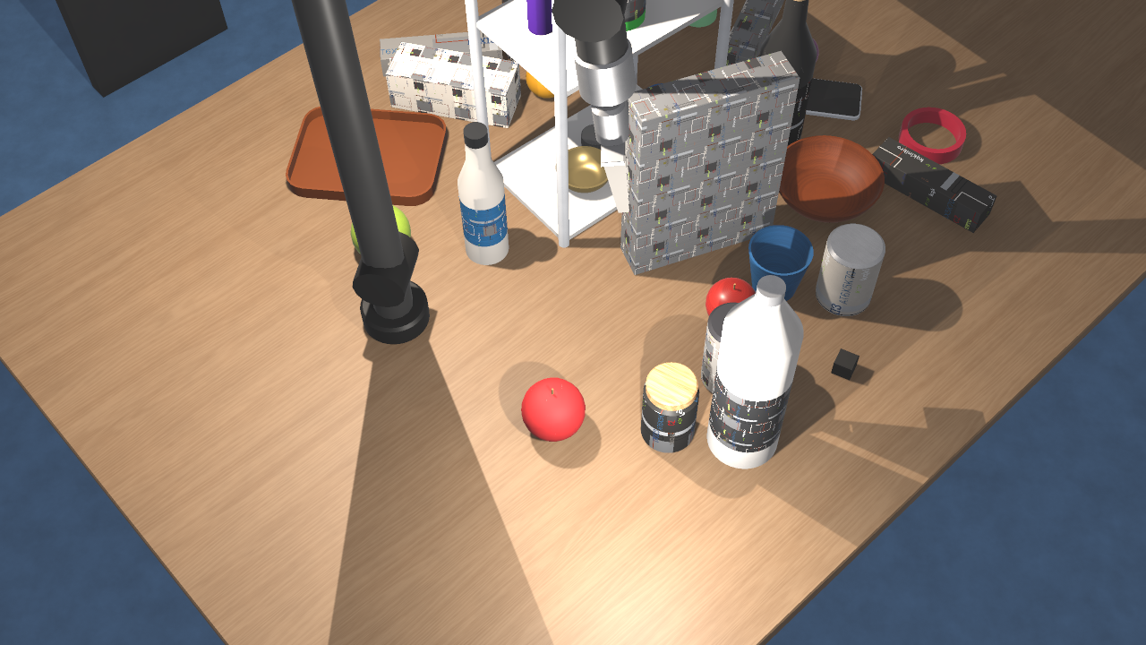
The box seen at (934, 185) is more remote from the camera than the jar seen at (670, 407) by 0.29 m.
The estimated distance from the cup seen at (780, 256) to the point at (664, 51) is 0.45 m.
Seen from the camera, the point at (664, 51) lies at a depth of 1.99 m.
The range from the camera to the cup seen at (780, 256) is 1.71 m.
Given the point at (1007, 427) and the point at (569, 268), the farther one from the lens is the point at (1007, 427).
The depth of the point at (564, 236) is 1.74 m.
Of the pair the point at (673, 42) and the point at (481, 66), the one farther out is the point at (673, 42).
